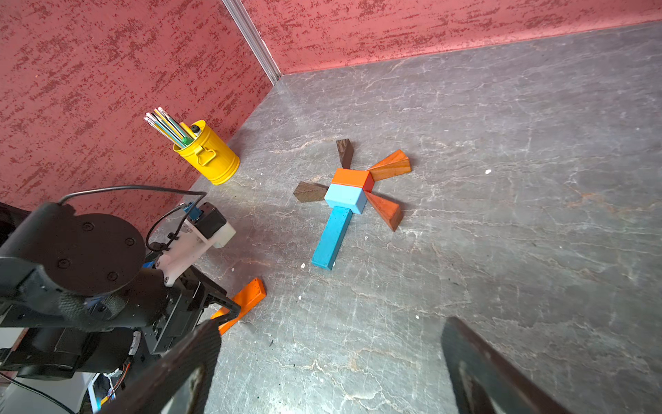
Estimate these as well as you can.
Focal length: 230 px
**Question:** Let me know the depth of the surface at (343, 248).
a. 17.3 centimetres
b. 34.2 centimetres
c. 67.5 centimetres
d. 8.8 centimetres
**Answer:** b

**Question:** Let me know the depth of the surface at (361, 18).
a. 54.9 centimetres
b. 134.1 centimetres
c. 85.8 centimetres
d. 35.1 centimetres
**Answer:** a

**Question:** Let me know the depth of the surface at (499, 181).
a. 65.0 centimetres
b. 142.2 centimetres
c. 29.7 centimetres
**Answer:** c

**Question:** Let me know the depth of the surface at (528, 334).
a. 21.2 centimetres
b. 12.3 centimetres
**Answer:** a

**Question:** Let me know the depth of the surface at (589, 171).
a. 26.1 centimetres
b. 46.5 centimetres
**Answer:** a

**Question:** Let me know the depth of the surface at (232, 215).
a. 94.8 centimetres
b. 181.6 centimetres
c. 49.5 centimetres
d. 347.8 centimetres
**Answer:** c

